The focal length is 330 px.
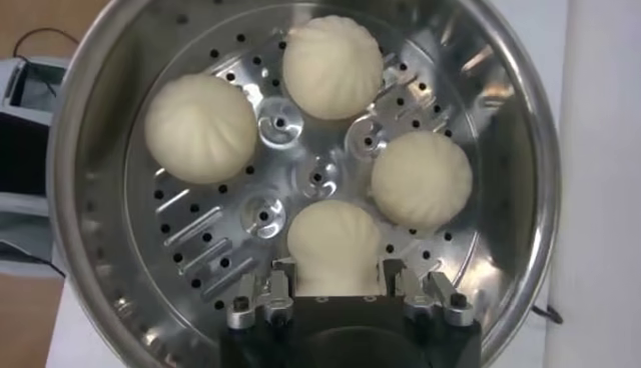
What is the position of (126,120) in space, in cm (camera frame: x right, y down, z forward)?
(-13.8, -4.9, 23.0)

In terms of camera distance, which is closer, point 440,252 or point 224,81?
point 224,81

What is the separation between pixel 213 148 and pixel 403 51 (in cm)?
16.8

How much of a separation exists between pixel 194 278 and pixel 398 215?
154 millimetres

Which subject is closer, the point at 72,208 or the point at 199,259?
the point at 72,208

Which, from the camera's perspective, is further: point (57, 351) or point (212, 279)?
point (57, 351)

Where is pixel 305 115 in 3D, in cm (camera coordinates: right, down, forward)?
(-1.3, -5.8, 25.8)

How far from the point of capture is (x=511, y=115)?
22.7cm

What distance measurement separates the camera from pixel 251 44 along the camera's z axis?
260 mm

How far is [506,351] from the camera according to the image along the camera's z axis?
0.417 m

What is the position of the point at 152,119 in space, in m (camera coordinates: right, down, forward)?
(-0.109, -0.045, 0.209)

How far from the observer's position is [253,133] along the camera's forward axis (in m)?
0.230

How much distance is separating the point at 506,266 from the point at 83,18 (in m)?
1.409

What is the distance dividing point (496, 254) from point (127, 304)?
9.42 inches

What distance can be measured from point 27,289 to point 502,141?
1.320 m

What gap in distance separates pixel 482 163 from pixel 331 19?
0.501 ft

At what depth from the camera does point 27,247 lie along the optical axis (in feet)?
2.638

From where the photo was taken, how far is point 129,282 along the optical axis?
0.684ft

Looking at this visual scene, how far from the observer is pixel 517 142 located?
22.5 cm

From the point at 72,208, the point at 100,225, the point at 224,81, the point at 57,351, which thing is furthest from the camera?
the point at 57,351

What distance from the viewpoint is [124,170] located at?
9.22 inches

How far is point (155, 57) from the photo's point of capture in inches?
9.17

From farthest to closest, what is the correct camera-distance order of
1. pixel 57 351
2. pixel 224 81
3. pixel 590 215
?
pixel 590 215 > pixel 57 351 > pixel 224 81
